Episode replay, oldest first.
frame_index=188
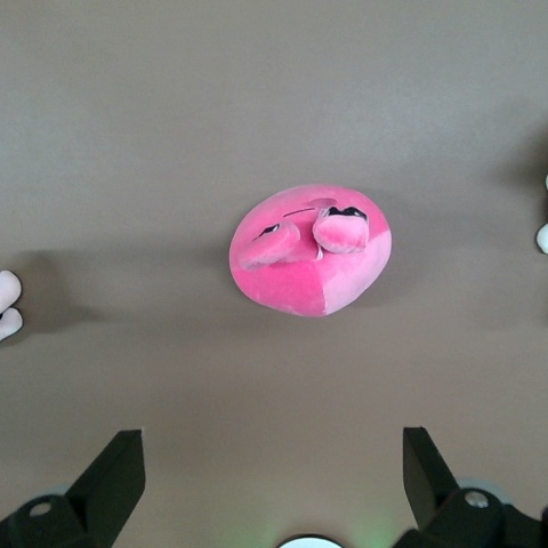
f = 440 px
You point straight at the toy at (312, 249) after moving 2.2 cm right and 5.4 cm up.
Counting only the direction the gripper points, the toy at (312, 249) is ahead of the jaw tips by 27.3 cm.
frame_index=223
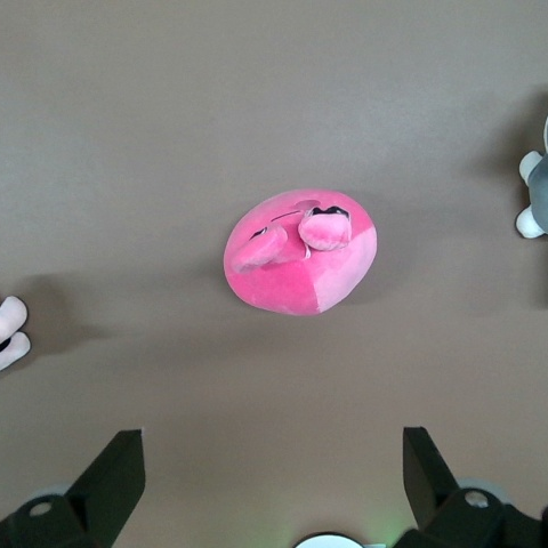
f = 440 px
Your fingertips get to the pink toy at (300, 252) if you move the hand 1.1 cm right, 4.9 cm up and 29.8 cm forward.
